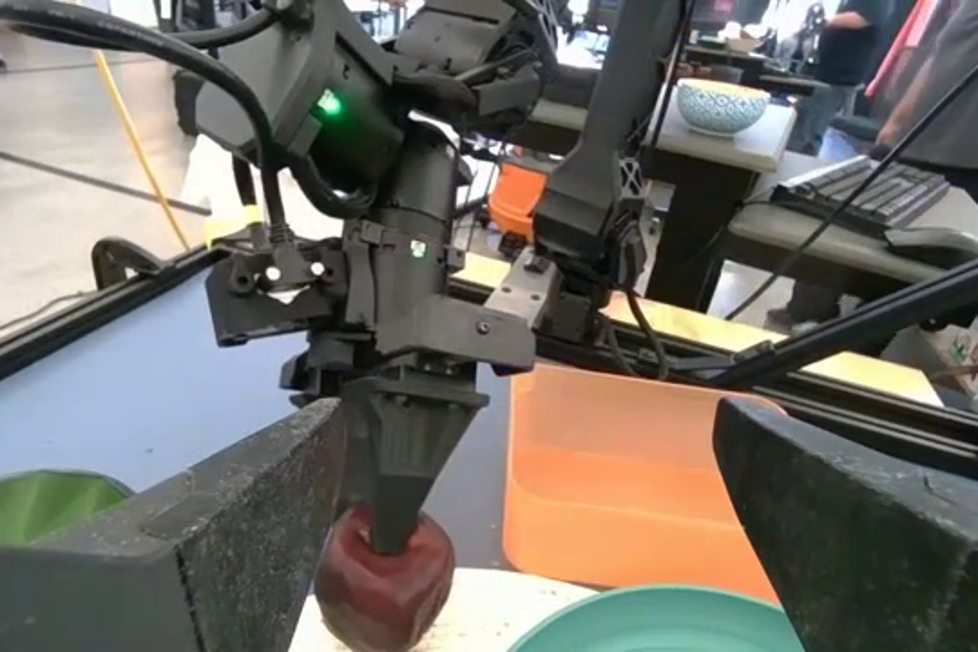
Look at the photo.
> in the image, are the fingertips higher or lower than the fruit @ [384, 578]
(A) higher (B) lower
A
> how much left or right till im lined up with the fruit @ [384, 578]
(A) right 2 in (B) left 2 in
B
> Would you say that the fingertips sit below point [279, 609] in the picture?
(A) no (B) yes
A
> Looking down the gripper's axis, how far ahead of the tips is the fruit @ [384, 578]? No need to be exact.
4 in
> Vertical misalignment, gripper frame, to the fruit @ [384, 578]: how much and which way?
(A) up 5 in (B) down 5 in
B
